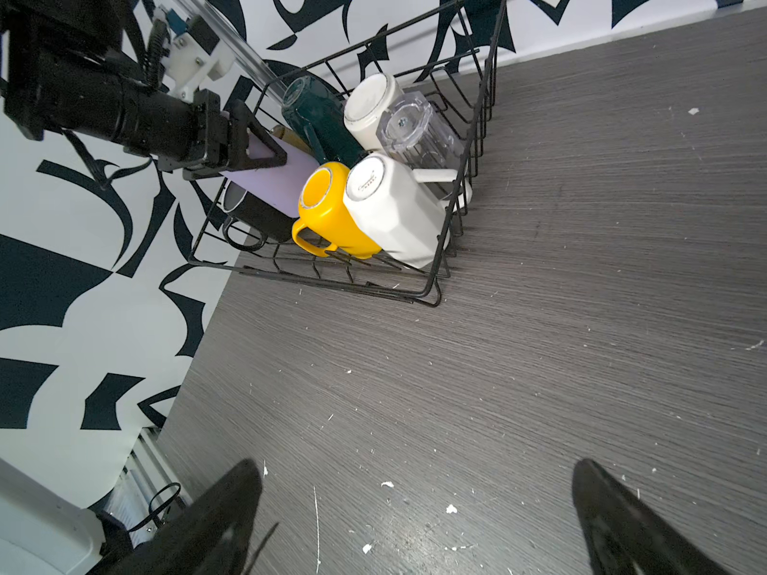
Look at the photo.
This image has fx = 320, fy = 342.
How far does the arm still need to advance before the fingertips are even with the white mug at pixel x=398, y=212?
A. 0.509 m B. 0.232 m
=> B
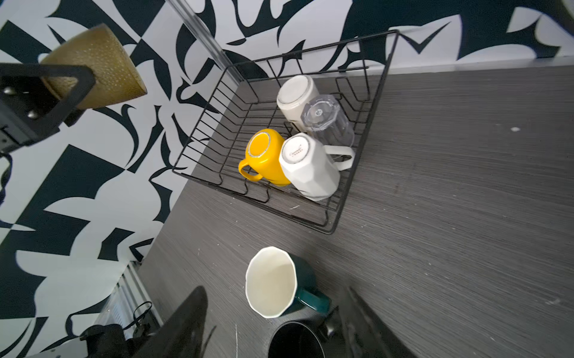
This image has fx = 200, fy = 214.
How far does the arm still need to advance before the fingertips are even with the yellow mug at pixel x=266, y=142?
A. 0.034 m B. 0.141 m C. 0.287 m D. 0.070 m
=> C
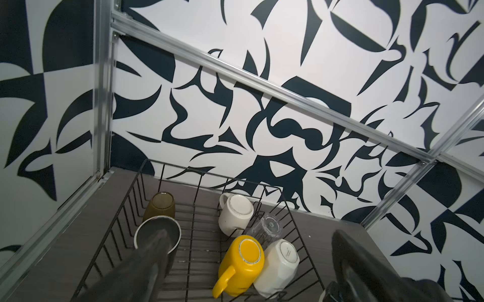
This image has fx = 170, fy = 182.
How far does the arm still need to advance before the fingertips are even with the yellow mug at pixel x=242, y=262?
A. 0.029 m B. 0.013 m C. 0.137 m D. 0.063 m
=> C
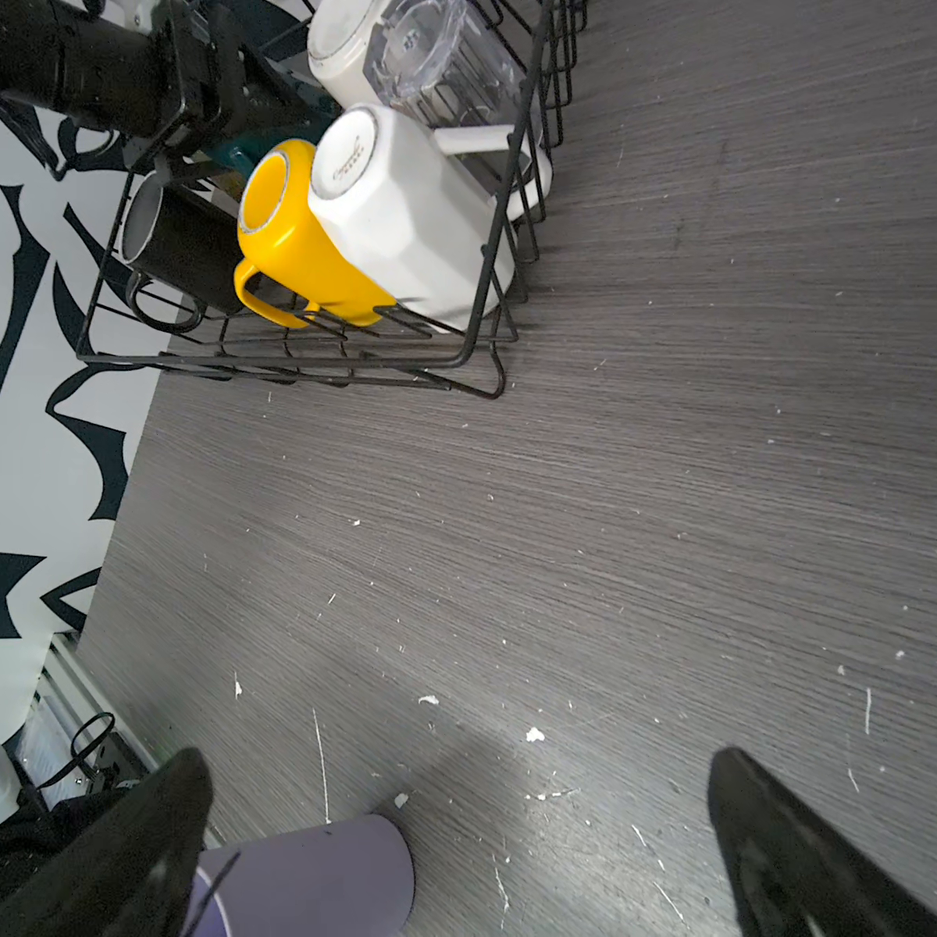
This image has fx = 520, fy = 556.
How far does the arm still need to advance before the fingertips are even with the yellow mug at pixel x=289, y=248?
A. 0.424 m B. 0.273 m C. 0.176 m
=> B
